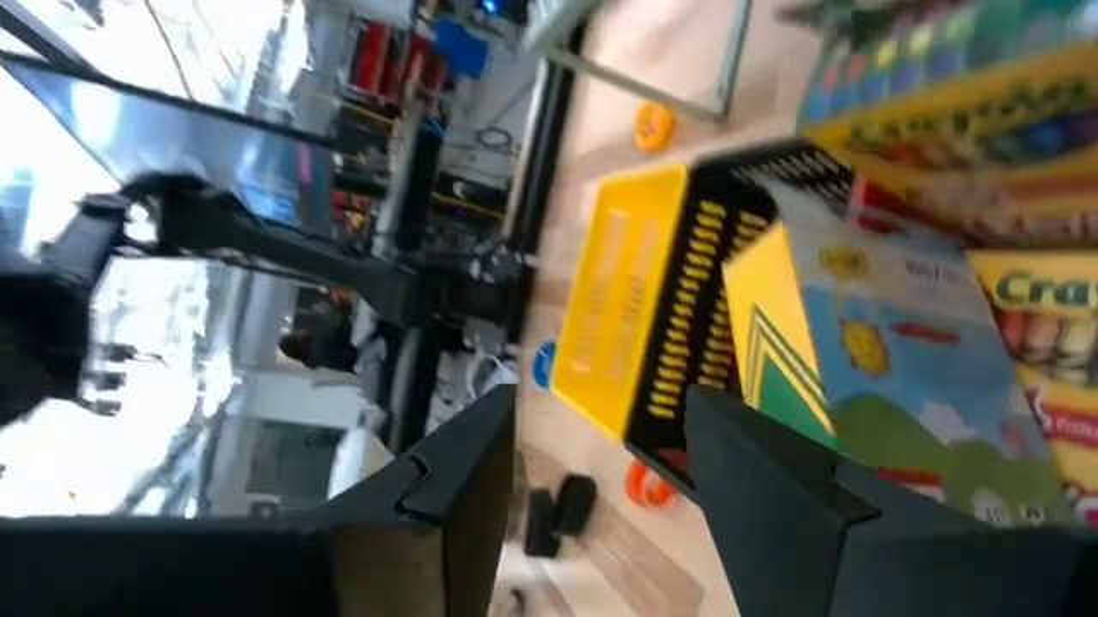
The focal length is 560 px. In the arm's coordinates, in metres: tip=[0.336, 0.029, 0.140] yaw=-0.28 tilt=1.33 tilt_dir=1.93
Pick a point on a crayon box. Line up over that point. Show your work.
Crayon box: pixel (867, 403)
Going straight down, the gripper lands at: (908, 455)
Offset right in the picture ≈ -0.001 m
Offset up in the picture ≈ 0.012 m
Picture right, in the arm's axes = (cos(yaw), sin(yaw)) = (cos(-0.28), sin(-0.28)) = (0.961, -0.276)
Picture up, in the arm's axes = (-sin(yaw), cos(yaw)) = (0.276, 0.961)
Move = offset right × picture right + offset up × picture up = -0.001 × (0.961, -0.276) + 0.012 × (0.276, 0.961) = (0.002, 0.012) m
Goal = tip + move = (0.336, 0.029) + (0.002, 0.012) = (0.338, 0.041) m
Distance to move = √(0.002² + 0.012²) = 0.012 m
Lined up before the move (within 0.02 m)? 0.012 < 0.02, so yes
